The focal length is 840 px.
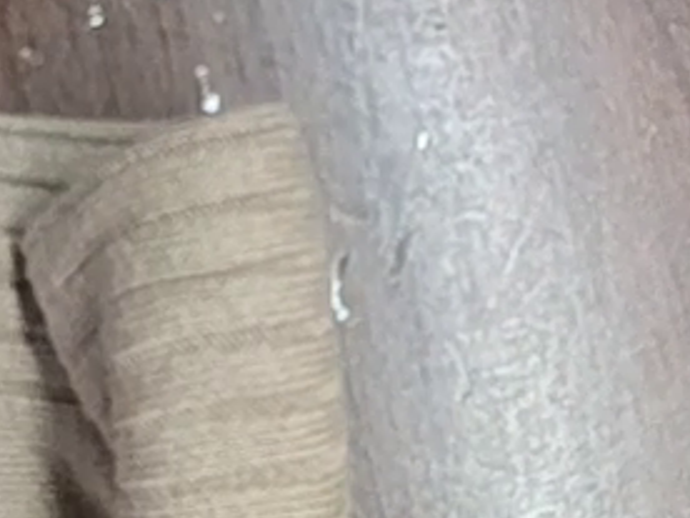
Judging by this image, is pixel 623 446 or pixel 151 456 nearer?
pixel 151 456

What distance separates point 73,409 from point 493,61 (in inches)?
2.75

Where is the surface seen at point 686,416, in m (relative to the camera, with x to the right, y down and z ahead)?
(0.051, 0.024, 0.119)

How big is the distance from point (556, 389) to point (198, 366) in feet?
0.187

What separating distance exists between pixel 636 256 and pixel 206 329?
0.223ft

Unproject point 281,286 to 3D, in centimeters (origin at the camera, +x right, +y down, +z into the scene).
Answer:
(-0.6, 0.3, 7.7)

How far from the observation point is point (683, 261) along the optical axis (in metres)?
0.118

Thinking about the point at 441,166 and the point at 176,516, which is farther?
the point at 441,166

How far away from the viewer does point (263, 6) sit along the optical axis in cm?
10.3

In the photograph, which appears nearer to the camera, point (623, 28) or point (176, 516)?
point (176, 516)

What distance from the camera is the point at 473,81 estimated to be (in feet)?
0.361

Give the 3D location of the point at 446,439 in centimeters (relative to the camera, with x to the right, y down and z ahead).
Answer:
(1.4, 2.4, 10.9)

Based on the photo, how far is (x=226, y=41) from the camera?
10.2 centimetres

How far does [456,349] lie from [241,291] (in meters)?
0.042

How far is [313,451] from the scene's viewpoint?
0.077 meters

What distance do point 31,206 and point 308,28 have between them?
0.041 metres

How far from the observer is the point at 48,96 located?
97 millimetres

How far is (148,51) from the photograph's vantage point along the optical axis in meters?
0.100

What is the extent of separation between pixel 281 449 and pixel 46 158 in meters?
0.045

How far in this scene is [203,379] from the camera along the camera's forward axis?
0.075 metres

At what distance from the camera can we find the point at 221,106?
0.102m
